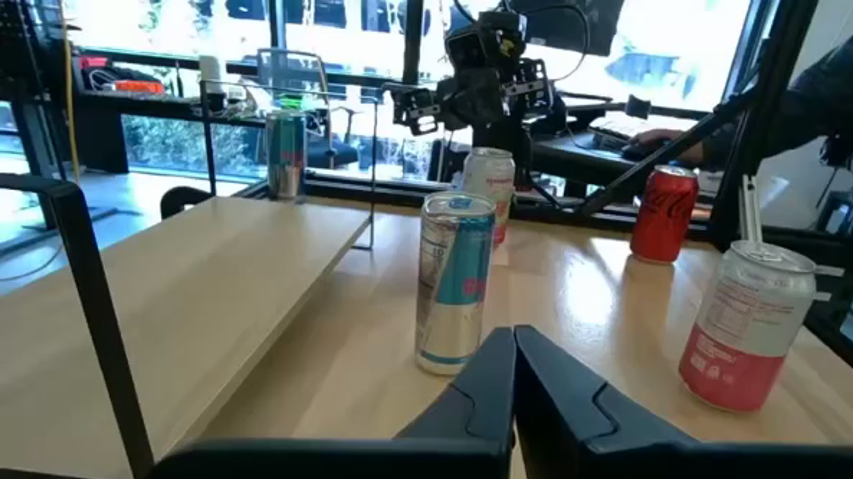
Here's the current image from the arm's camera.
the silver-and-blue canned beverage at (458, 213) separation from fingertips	211 mm
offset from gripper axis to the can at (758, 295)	right: 191 mm; down: 73 mm
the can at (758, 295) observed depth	317 mm
